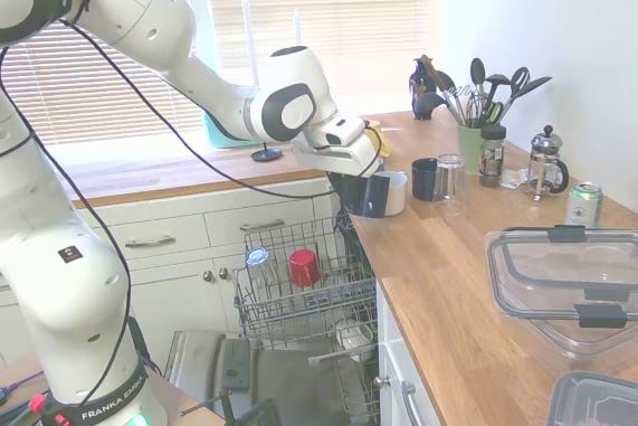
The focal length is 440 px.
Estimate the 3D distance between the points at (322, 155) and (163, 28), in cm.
39.2
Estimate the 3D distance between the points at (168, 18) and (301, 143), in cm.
38.4
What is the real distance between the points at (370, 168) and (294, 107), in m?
0.185
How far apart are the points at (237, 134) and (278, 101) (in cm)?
12.1
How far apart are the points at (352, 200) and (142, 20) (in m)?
0.516
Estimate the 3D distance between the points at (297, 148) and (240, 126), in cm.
17.9
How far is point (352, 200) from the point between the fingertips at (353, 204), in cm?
2.8
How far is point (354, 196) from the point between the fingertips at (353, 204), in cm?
3.1
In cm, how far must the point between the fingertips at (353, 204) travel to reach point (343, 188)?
4.5
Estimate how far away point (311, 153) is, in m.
0.886
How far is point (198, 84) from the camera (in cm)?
71.1
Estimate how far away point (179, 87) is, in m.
0.695
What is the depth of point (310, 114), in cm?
73.9
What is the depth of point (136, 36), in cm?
53.3
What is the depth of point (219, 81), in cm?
74.7
